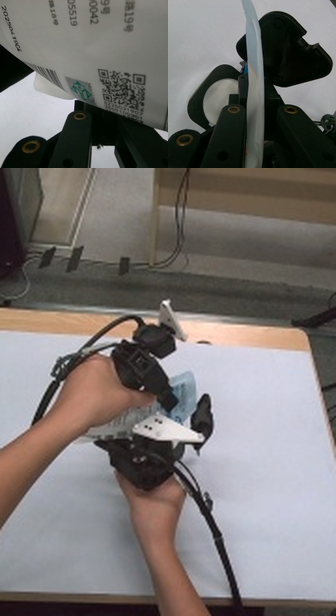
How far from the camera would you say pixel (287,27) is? 11.5 centimetres.
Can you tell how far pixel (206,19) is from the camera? 24.1 centimetres.
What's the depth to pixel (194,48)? 23.2 centimetres.
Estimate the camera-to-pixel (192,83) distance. 22.9 centimetres.
